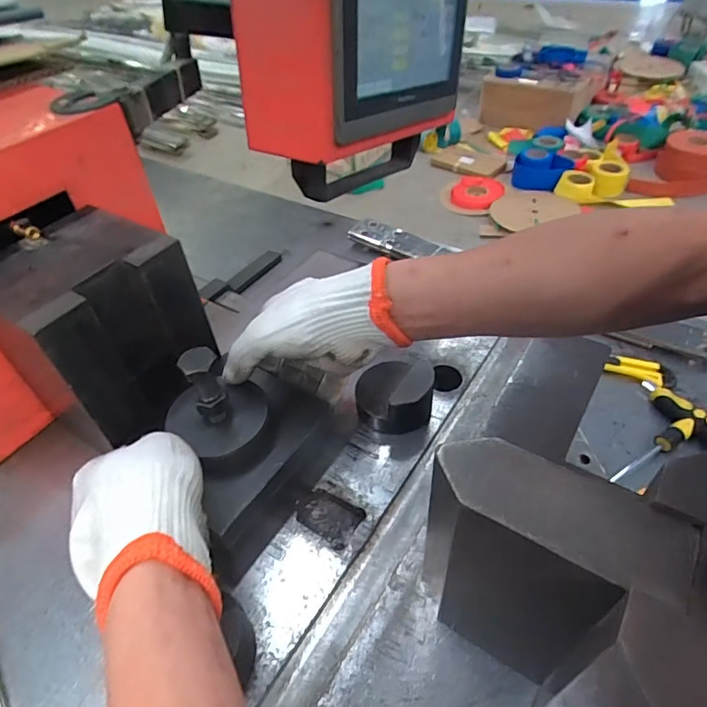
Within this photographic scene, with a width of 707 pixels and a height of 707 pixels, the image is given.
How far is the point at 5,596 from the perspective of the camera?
34.9 centimetres

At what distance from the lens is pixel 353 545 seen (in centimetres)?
35.8

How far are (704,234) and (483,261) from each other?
0.400 feet

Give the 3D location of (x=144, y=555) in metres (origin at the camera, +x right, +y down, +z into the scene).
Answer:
(-0.089, 0.086, 0.211)

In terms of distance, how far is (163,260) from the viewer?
355 mm

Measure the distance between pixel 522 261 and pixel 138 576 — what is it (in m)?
0.271

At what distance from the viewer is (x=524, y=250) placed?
12.42 inches

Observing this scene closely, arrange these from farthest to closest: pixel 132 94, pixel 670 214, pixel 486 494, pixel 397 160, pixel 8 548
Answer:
1. pixel 397 160
2. pixel 132 94
3. pixel 8 548
4. pixel 670 214
5. pixel 486 494

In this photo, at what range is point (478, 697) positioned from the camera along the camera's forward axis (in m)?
0.292

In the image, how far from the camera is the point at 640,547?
0.193m

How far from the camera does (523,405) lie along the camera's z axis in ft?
1.441

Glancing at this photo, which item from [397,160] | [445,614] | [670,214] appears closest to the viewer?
[670,214]

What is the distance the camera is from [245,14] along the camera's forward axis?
393 mm

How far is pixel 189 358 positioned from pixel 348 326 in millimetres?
110

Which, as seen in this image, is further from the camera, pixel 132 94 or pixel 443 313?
pixel 132 94

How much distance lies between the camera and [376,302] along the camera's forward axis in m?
0.321

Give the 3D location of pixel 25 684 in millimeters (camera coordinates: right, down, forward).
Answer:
(-205, 207, 310)

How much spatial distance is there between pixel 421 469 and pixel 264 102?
33.8cm

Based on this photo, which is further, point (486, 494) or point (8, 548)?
point (8, 548)

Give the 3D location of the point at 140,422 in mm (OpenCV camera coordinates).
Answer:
(-167, 54, 389)

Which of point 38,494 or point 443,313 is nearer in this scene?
point 443,313

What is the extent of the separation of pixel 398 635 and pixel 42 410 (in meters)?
0.355

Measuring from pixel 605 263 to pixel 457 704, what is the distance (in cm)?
27.6
